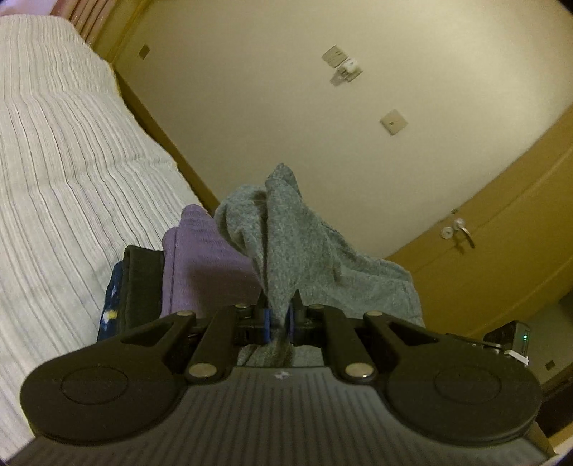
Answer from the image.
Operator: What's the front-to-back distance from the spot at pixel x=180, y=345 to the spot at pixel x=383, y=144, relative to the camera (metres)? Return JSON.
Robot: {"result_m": 0.994}
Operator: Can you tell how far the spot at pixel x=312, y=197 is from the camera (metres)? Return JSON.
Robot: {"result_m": 1.265}
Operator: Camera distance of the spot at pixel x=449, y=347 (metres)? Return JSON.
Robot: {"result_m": 0.062}
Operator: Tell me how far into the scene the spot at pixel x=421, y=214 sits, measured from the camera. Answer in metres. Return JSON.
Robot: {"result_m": 1.124}
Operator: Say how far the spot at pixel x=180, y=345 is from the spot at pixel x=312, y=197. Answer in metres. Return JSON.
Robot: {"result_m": 1.217}
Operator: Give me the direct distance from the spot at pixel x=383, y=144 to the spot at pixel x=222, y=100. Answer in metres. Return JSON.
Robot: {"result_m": 0.789}
